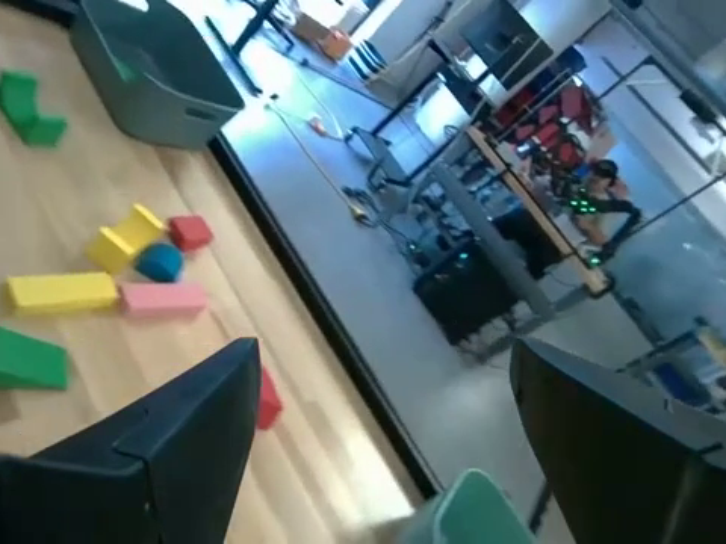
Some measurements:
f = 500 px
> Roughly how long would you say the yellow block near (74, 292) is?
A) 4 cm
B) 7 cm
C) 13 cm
B) 7 cm
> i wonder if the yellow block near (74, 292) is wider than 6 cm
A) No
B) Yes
A) No
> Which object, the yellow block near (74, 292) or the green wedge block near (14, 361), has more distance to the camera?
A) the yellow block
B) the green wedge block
A) the yellow block
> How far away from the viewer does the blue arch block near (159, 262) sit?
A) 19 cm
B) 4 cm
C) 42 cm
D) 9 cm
C) 42 cm
